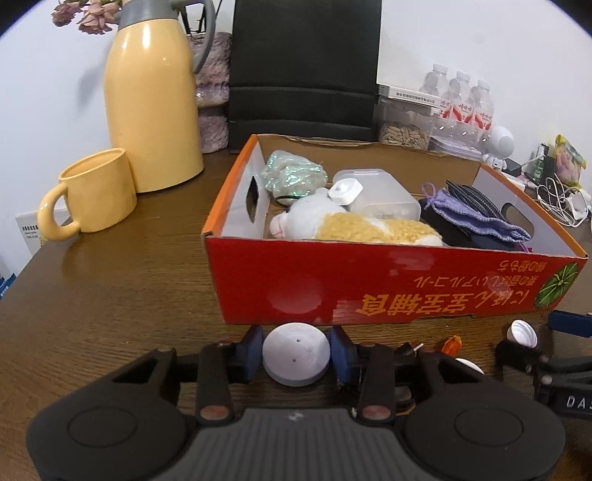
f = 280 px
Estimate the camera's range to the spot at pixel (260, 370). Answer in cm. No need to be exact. Maybe 15 centimeters.
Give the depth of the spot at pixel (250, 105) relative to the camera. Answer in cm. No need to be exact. 42 centimeters or so.
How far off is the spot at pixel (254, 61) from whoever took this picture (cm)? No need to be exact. The depth is 37 centimeters.
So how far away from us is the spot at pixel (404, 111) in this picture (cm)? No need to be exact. About 40 centimeters from the camera.
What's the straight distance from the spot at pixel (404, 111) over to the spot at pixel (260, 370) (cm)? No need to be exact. Just about 47 centimeters.
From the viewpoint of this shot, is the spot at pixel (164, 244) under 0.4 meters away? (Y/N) Y
